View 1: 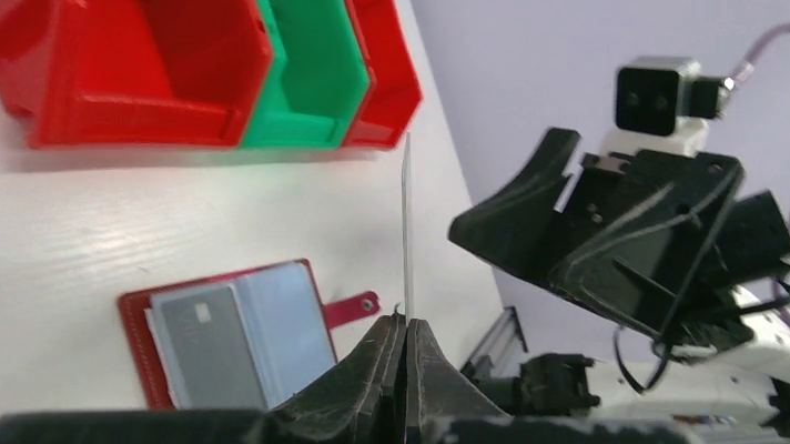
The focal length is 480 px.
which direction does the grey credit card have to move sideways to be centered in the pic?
right
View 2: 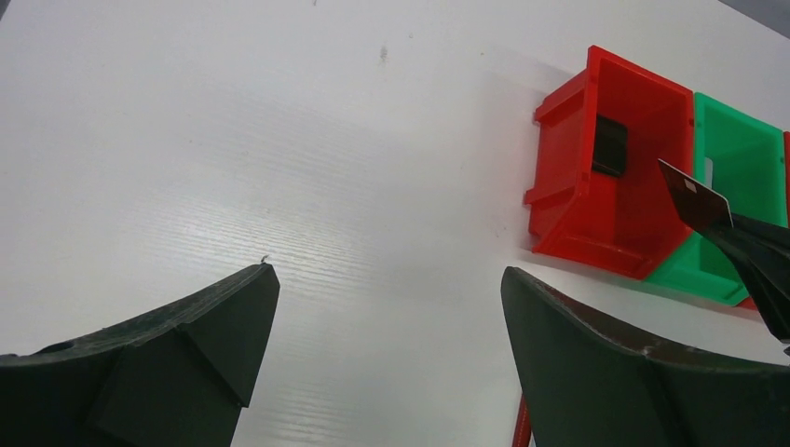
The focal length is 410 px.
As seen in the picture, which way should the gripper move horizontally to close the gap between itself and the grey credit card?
right
